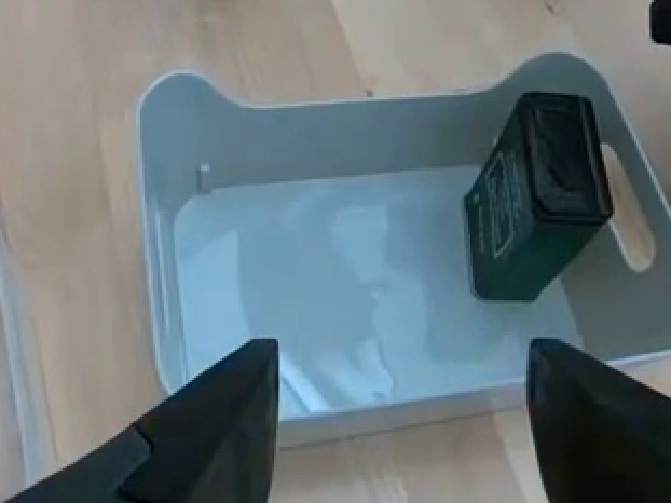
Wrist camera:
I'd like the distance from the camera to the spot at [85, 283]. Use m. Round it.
0.31
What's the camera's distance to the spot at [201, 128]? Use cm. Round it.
30
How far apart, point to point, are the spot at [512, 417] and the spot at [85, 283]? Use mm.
196
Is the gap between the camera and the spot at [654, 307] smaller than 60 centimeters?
yes
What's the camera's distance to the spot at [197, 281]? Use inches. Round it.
12
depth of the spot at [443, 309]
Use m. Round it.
0.32
